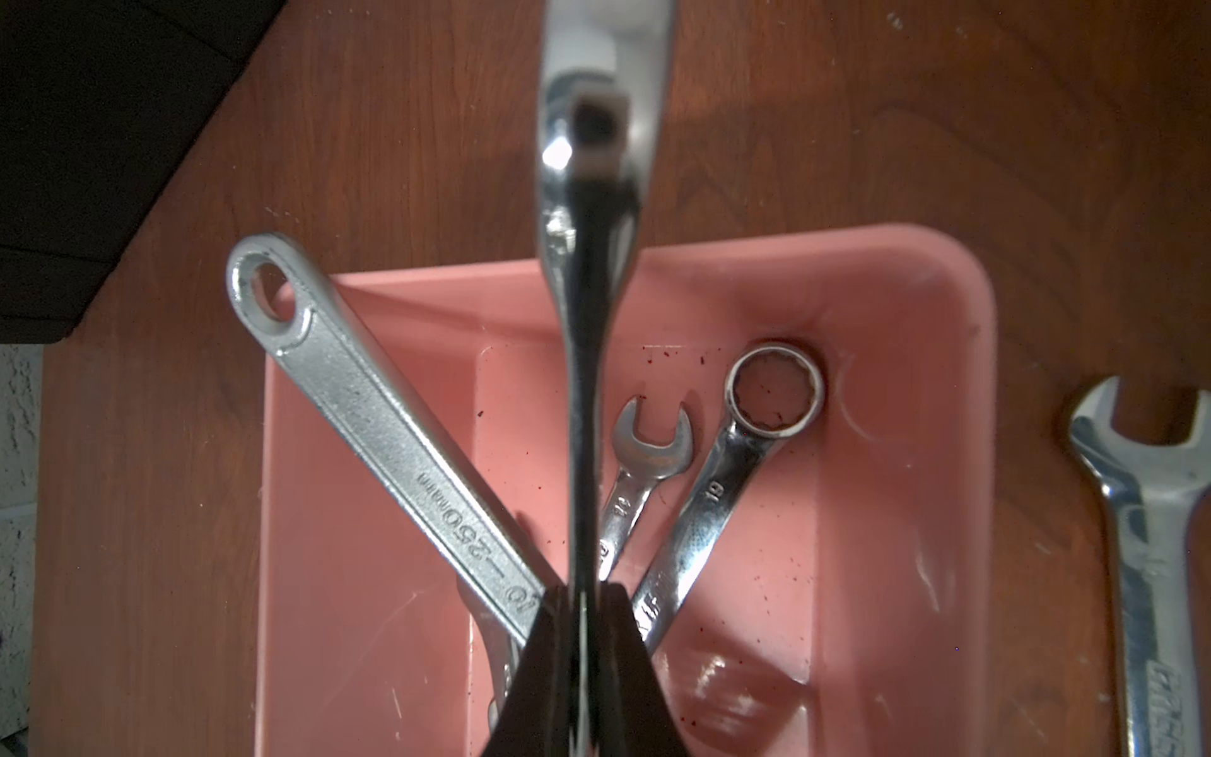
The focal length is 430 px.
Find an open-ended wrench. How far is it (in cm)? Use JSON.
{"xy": [321, 345], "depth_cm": 10.4}
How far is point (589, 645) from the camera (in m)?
0.078
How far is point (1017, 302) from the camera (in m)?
0.124
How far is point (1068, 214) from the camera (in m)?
0.120
